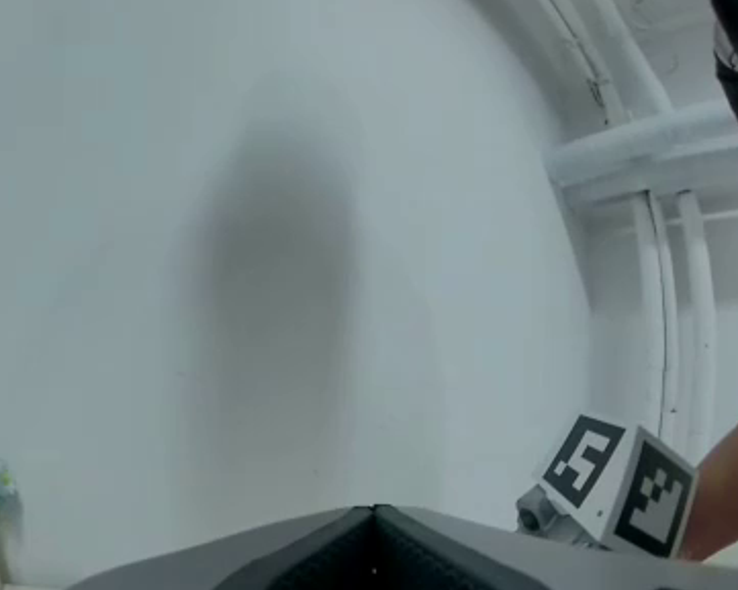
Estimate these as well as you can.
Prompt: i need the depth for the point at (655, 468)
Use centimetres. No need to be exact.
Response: Maybe 11 cm.

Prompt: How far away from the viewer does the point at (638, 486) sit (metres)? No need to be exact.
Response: 0.10 m or so.

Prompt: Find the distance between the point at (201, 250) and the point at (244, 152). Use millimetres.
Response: That's roughly 156 mm.

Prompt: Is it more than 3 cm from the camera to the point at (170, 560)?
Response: Yes

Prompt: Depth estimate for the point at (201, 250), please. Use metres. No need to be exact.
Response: Estimated at 0.35 m.

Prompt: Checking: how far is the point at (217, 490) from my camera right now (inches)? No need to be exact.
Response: Around 12 in.

